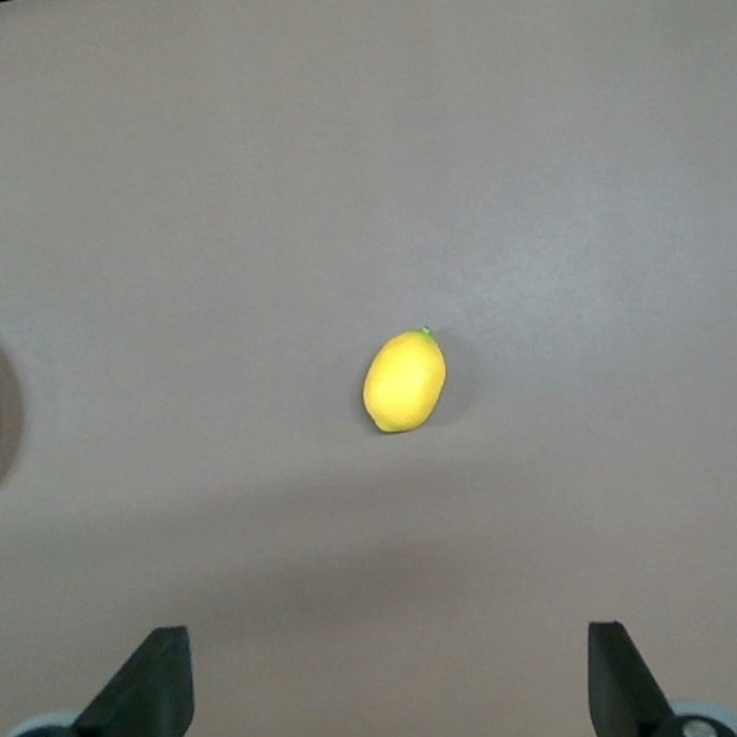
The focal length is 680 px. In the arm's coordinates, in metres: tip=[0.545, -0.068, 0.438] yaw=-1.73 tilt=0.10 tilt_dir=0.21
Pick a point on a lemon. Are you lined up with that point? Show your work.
Lemon: at (406, 376)
Spot straight below the gripper: (438, 444)
Error right in the image ≈ -0.023 m
Error up in the image ≈ 0.061 m
Image right, in the arm's axes = (cos(yaw), sin(yaw)) = (cos(-1.73), sin(-1.73)) = (-0.159, -0.987)
Image up, in the arm's axes = (-sin(yaw), cos(yaw)) = (0.987, -0.159)
Move = error right × image right + error up × image up = -0.023 × (-0.159, -0.987) + 0.061 × (0.987, -0.159) = (0.064, 0.013) m
New position = tip + move = (0.545, -0.068) + (0.064, 0.013) = (0.609, -0.055) m
Distance to move = √(0.064² + 0.013²) = 0.065 m
Lined up (within 0.02 m)? 0.065 ≥ 0.02, so no
